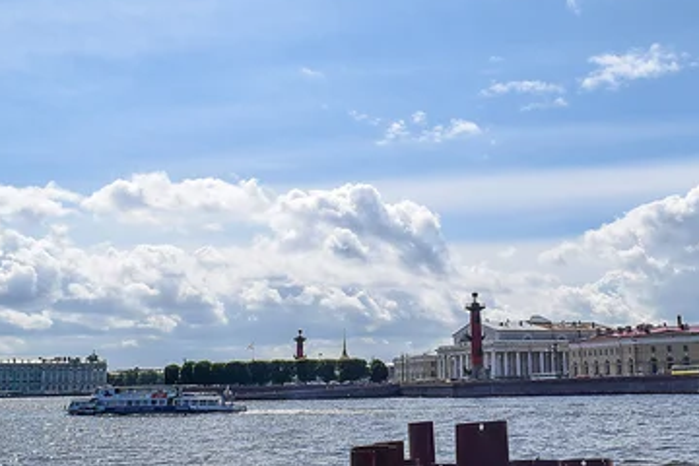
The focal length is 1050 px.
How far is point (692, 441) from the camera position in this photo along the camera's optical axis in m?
36.5

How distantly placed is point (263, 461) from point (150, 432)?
103 ft

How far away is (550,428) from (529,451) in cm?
1677

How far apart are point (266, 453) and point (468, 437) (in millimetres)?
32824

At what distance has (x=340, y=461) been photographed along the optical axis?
3508 cm

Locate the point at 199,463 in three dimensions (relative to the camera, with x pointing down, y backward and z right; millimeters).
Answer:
(8024, -37230, -5223)

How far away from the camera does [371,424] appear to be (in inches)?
2591

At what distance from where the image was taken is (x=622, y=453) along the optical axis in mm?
31963

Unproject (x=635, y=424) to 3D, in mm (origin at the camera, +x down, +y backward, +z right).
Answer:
(9503, -51688, 14210)

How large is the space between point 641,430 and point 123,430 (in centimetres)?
3749

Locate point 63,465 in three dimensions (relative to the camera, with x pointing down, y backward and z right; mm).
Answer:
(8414, -39010, -10351)

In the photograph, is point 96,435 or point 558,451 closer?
point 558,451

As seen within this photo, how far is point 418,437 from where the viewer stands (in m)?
10.7

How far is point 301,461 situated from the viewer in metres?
36.0

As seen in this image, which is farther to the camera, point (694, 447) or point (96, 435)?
point (96, 435)

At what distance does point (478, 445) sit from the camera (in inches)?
342

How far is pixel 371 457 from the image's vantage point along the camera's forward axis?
8.34 metres

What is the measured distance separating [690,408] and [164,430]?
36024 millimetres

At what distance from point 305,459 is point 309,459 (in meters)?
0.15

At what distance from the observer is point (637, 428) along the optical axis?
47.7 metres
